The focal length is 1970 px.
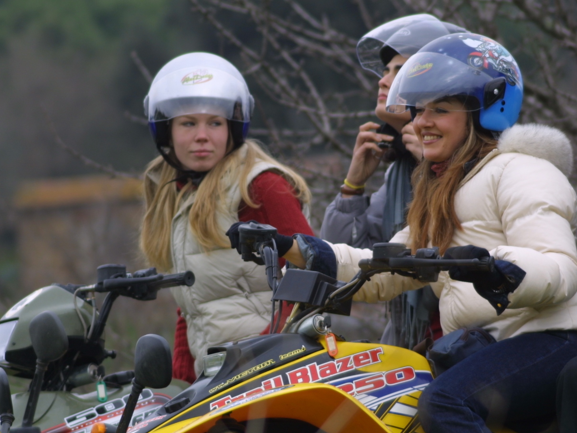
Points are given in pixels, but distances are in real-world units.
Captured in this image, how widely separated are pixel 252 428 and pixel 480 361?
897 mm

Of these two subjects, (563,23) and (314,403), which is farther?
(563,23)

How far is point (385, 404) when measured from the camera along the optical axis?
681cm

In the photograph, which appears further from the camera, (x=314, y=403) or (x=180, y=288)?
(x=180, y=288)

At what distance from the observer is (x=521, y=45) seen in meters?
15.4

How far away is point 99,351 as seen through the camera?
32.4 ft

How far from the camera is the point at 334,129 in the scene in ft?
53.0

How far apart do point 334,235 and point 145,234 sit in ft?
3.52

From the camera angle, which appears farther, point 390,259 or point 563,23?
point 563,23

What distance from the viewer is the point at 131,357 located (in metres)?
18.0

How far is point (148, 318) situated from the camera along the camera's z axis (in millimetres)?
24862

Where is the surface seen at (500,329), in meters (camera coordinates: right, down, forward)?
(0.79, 0.42, 7.38)

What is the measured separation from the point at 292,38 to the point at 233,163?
20.2ft

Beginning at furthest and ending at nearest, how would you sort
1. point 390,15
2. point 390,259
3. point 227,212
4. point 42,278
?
point 42,278 > point 390,15 > point 227,212 > point 390,259

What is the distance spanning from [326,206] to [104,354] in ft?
19.1

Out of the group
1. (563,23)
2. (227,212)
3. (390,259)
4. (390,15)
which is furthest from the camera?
(390,15)

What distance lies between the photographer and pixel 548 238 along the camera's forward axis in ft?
23.1

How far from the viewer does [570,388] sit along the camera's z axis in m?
6.59

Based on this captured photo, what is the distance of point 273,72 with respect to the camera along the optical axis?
15.0 metres

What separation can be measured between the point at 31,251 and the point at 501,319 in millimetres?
45411

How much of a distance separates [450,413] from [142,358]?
3.50 ft

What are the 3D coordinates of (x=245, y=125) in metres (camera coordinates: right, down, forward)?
(-0.22, -0.47, 10.27)

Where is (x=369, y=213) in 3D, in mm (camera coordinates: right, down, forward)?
(412, -16, 10053)
